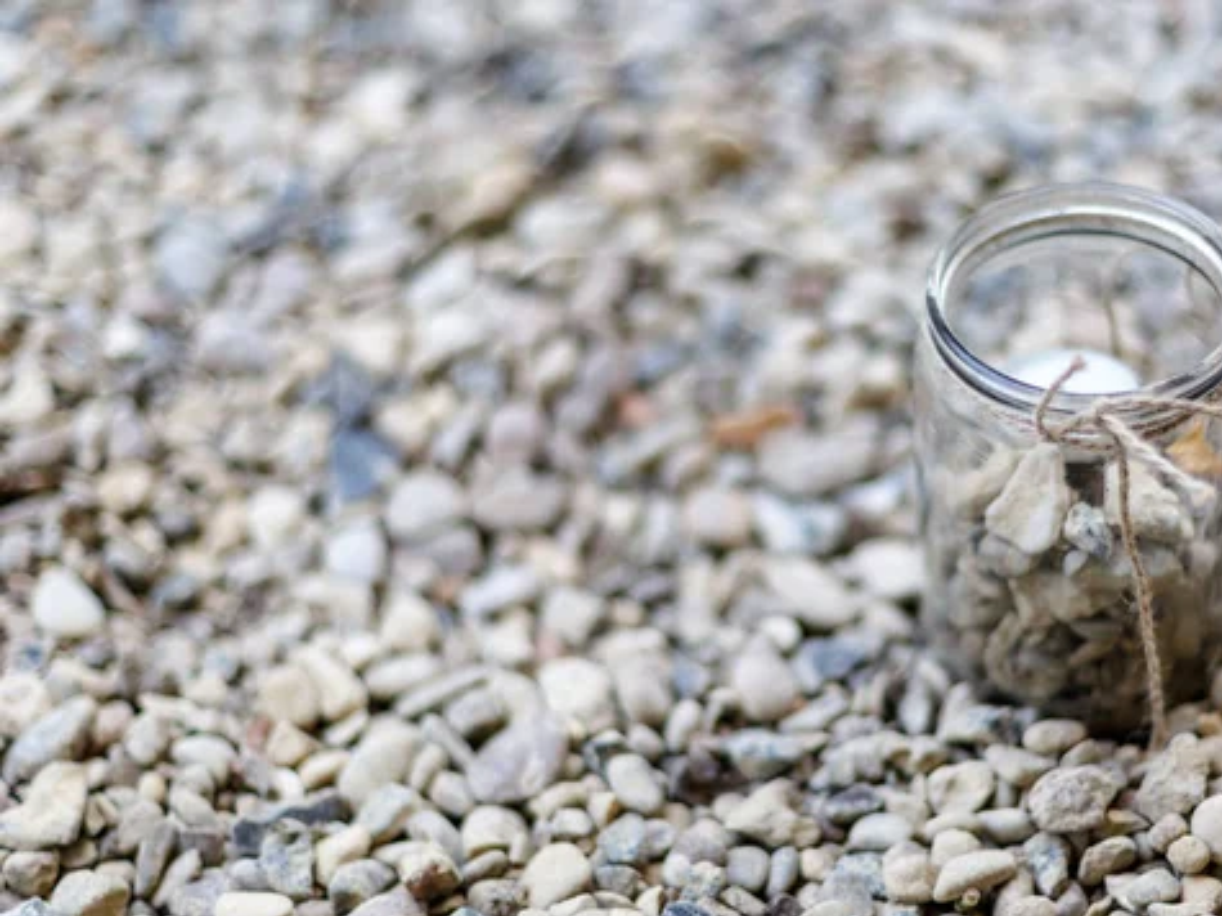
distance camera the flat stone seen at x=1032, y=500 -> 650 millimeters
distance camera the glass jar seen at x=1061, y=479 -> 646 millimeters
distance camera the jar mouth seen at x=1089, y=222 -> 689 millimeters
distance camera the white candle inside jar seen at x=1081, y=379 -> 676 millimeters
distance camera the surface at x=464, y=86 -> 898 millimeters
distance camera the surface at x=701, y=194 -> 856 millimeters
